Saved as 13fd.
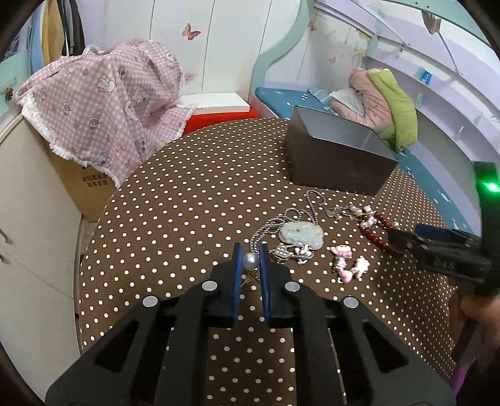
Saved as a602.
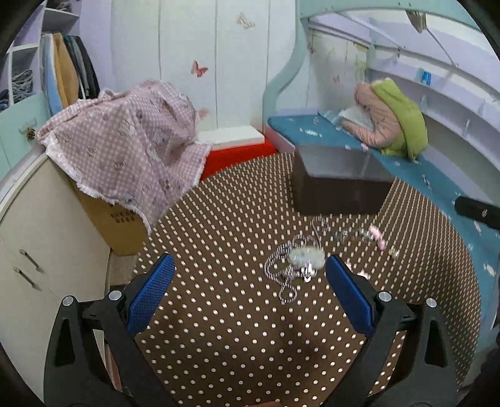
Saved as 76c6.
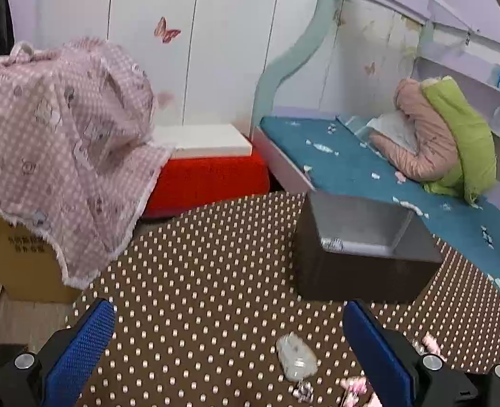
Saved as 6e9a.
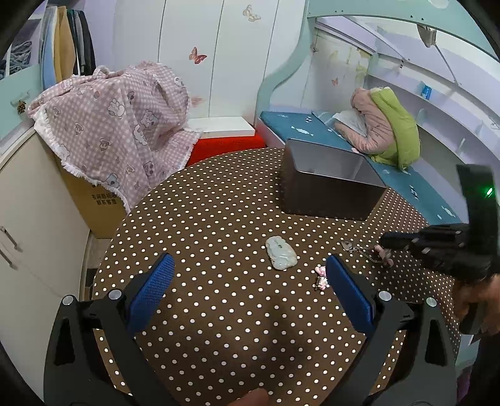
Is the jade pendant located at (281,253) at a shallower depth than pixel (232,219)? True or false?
true
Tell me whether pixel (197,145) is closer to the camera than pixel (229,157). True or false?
false
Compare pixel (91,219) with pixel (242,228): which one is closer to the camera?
pixel (242,228)
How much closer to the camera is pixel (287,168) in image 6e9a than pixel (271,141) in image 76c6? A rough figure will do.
45 in
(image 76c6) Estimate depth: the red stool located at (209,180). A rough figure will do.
51 in
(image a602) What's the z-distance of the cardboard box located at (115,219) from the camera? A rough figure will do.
31 in
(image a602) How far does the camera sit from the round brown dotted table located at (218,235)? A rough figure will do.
9 in
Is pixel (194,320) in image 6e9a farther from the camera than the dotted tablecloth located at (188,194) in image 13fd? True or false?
false
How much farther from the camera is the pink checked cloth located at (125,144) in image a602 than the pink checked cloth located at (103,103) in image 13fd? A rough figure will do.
5 in
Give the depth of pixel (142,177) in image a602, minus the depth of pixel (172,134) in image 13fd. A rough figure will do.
-13 in
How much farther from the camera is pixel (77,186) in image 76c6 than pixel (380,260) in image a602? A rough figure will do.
17 in
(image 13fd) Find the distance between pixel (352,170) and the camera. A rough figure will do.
8 in
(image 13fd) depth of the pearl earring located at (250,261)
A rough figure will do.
5 in
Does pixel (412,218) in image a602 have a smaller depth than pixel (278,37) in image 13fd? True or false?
true
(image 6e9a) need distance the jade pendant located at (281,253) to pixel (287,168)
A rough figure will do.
4 in
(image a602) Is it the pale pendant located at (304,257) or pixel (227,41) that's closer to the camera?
the pale pendant located at (304,257)
